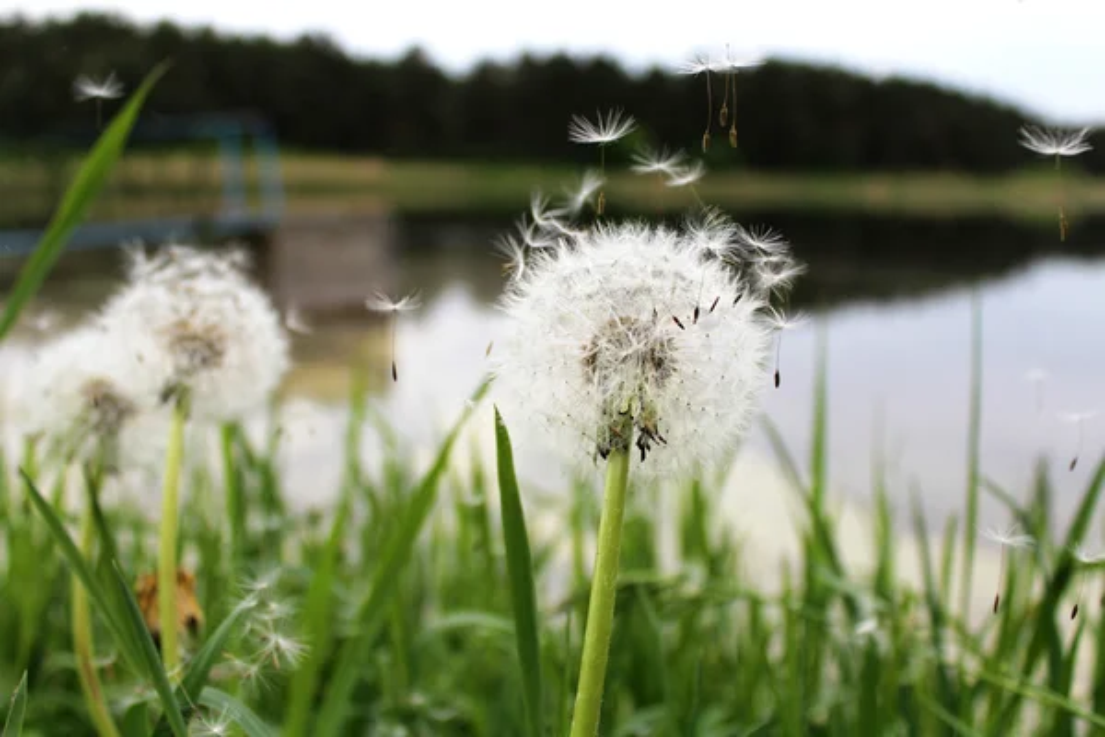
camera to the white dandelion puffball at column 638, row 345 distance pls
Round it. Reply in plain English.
Roughly 0.25 meters.
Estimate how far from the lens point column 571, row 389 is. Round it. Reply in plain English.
Approximately 0.25 meters.
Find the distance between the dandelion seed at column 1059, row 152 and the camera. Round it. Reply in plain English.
I'd say 0.23 meters.
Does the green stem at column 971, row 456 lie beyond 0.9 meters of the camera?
no
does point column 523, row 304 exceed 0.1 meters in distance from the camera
yes
